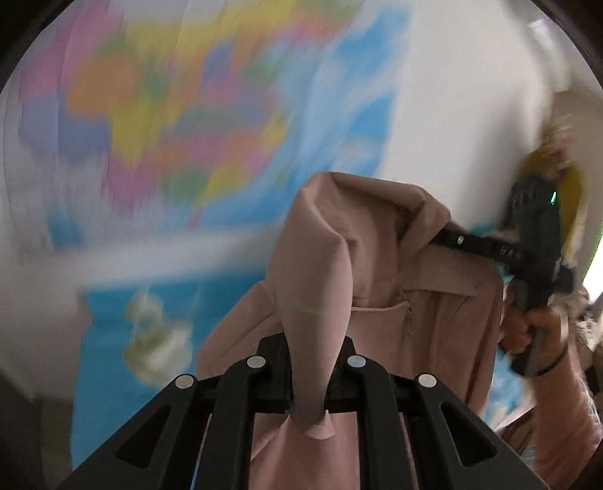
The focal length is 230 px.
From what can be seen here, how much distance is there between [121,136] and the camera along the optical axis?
23.5 cm

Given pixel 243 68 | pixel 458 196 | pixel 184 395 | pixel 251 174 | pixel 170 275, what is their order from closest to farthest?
1. pixel 184 395
2. pixel 243 68
3. pixel 251 174
4. pixel 170 275
5. pixel 458 196

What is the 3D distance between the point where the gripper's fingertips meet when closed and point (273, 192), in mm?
297

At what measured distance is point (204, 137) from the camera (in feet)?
0.958

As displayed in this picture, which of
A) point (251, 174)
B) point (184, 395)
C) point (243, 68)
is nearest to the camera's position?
point (184, 395)

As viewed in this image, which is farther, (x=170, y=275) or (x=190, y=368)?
(x=170, y=275)

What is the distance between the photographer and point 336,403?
0.067m

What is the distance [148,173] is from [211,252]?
0.183 meters

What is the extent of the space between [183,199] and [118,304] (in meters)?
0.273

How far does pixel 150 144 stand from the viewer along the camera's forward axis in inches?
10.41

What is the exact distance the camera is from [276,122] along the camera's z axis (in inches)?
12.45

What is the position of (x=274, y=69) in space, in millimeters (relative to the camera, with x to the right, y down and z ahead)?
(-39, -288, 264)

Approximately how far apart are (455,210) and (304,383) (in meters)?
0.714

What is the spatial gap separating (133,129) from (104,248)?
21.8 centimetres

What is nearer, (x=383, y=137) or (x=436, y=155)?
(x=383, y=137)

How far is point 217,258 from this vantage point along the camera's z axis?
420 mm

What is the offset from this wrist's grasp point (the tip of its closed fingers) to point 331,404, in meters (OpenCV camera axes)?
(0.010, 0.013, -0.064)

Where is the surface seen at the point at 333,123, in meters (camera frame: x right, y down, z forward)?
(0.055, -0.233, 0.346)

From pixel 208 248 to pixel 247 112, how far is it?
24.2cm

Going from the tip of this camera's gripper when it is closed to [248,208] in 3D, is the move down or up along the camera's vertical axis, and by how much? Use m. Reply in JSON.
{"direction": "up", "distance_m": 0.124}

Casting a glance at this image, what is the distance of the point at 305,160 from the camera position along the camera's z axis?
368 millimetres

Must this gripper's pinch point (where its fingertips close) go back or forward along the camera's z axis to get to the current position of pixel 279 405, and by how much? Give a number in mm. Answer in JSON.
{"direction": "back", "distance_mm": 64}

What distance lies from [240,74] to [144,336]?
19.50 inches

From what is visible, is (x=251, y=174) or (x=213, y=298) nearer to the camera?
(x=251, y=174)

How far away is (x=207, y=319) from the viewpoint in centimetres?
44.6

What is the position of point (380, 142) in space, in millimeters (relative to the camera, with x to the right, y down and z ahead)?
(154, -229, 394)

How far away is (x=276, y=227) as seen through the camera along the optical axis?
0.423 metres
